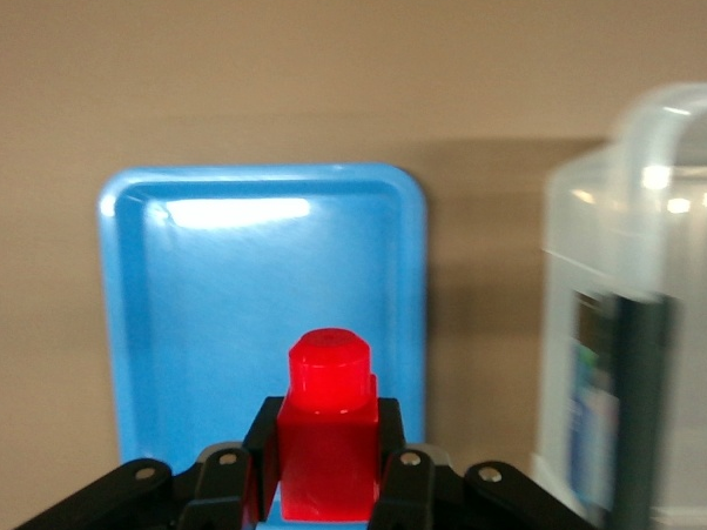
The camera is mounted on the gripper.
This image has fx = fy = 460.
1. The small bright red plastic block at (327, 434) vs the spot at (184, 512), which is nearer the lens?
spot at (184, 512)
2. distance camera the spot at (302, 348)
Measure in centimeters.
14.2
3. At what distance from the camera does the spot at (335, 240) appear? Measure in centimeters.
39.0
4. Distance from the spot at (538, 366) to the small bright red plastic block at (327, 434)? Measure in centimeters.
31.9
